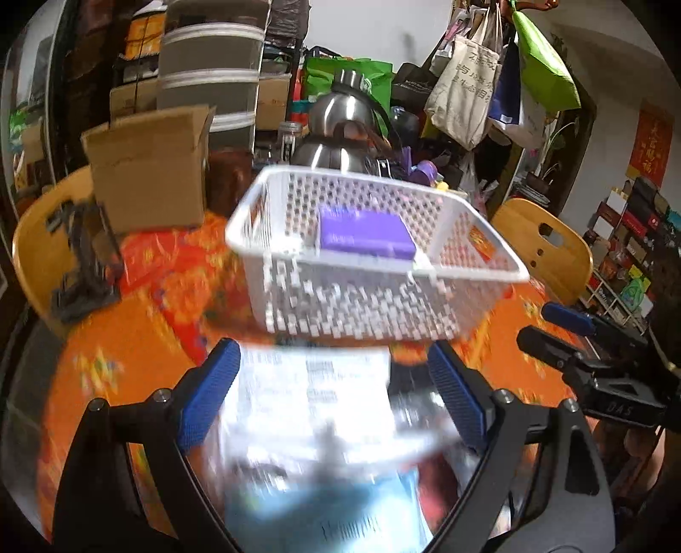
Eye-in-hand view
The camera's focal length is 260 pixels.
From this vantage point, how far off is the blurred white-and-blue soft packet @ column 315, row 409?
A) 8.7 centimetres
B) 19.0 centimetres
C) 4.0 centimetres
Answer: B)
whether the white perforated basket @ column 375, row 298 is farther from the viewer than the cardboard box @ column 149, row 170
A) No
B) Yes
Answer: A)
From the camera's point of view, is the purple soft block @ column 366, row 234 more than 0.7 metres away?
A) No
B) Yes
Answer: A)
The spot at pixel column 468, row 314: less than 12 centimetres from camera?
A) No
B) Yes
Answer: A)
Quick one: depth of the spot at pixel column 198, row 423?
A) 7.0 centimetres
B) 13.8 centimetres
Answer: A)
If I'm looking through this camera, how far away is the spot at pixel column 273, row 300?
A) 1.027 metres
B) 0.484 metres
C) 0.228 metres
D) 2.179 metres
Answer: C)
